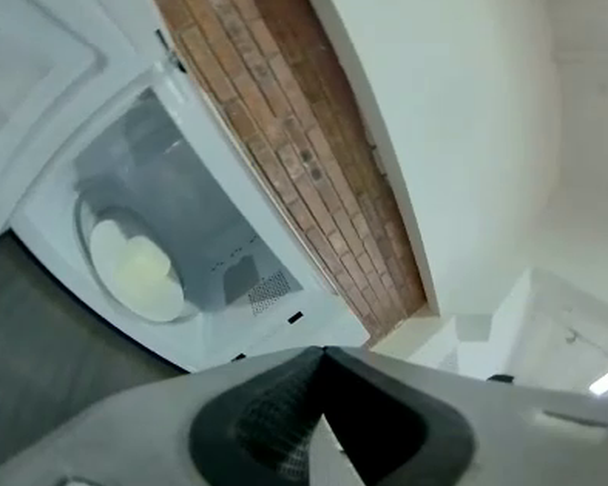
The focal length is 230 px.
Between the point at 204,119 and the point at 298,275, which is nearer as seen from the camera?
the point at 204,119

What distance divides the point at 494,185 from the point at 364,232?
737mm

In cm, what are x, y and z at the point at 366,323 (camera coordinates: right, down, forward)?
(33.1, 43.5, 118.7)

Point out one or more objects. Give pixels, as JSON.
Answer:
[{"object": "pale round dish", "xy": [142, 270]}]

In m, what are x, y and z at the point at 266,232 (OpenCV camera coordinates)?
(-0.041, -0.012, 0.251)

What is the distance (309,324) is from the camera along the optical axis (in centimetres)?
32.1

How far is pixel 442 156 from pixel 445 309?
2.965ft

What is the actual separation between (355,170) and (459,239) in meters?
0.635

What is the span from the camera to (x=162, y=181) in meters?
0.419

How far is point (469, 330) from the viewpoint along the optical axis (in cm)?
121.5

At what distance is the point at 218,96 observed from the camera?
575mm

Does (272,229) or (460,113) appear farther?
(460,113)

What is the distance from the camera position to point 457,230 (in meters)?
0.944

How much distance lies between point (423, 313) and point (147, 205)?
4.814ft

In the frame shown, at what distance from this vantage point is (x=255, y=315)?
311 millimetres

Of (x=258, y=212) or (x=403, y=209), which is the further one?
(x=403, y=209)

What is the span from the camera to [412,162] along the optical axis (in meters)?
0.714

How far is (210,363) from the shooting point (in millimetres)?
302
